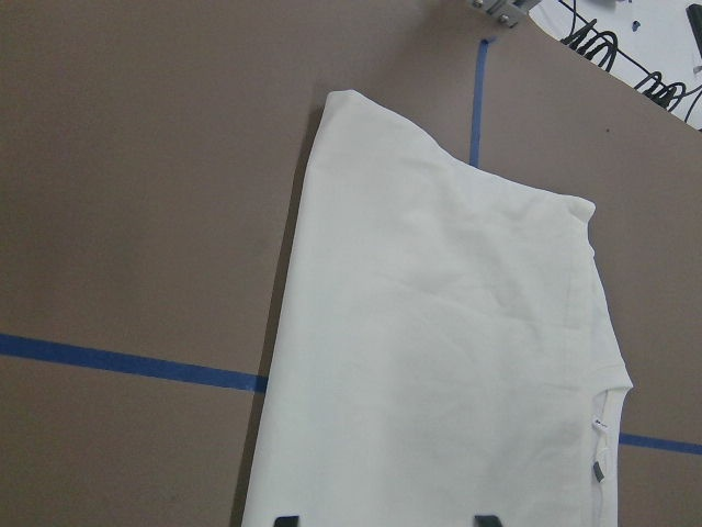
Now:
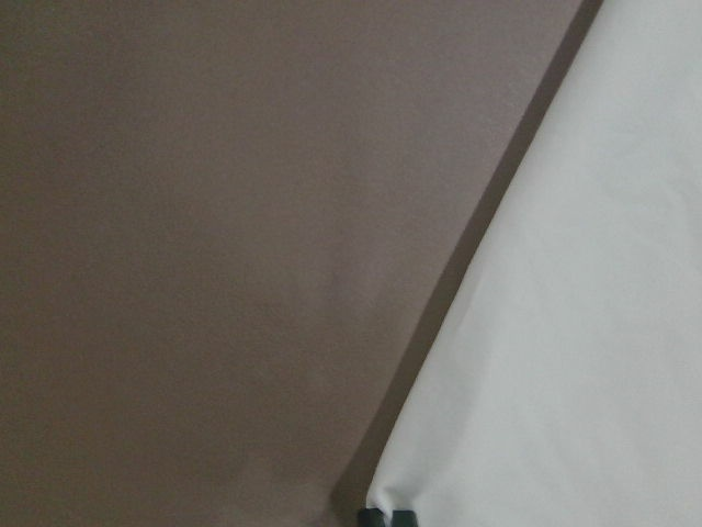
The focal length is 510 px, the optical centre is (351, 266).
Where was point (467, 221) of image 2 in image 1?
out of view
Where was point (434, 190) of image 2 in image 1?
out of view
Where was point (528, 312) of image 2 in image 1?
out of view
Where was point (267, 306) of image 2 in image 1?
out of view
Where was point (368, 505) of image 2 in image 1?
out of view
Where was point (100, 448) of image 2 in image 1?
out of view
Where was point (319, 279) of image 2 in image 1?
out of view
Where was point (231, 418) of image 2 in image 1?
out of view
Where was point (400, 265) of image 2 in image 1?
out of view
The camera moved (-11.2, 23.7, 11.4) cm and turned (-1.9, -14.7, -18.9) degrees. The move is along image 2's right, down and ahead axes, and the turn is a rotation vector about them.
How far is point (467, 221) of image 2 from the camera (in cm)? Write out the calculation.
Same point in image 1: out of view, so can't triangulate
Depth ≈ 17.6 cm
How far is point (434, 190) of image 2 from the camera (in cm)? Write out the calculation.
Same point in image 1: out of view, so can't triangulate
Depth ≈ 17.3 cm
